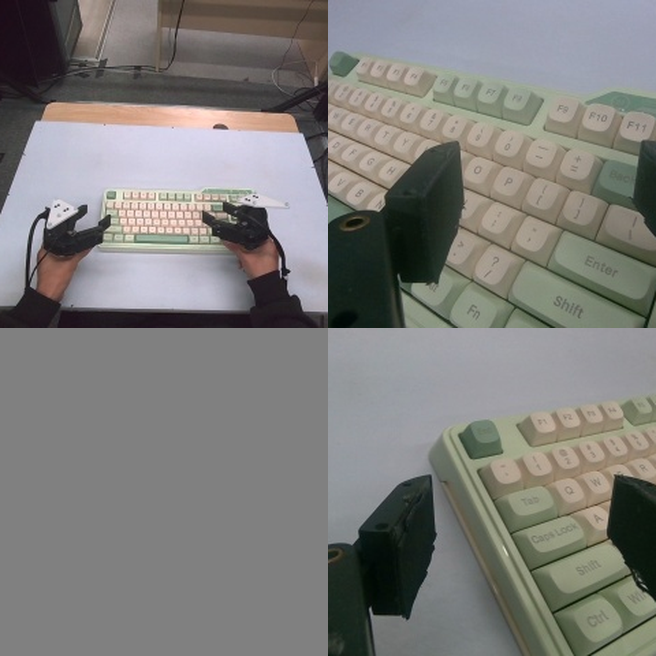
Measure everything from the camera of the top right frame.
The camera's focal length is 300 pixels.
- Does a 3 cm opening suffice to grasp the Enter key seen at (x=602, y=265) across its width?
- yes
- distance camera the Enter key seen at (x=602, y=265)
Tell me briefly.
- It's roughly 11.5 cm from the lens.
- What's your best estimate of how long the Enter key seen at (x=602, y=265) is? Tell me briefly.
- It's about 3.9 cm long.
